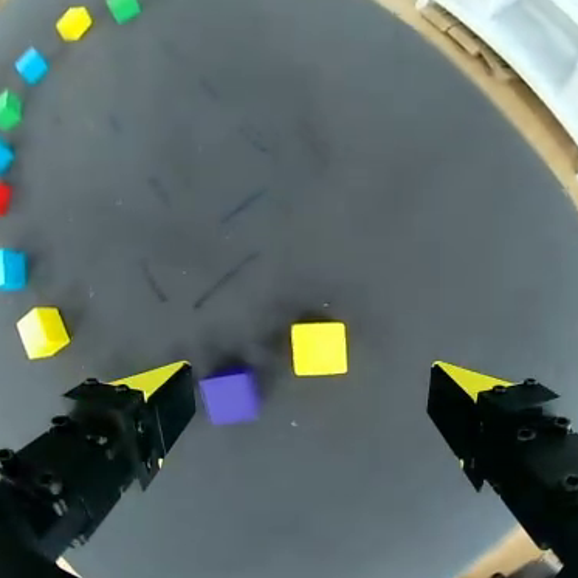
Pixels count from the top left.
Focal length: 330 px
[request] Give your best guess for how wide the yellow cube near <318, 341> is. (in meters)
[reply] About 0.032 meters.
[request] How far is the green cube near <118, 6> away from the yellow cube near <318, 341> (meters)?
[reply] About 0.398 meters.
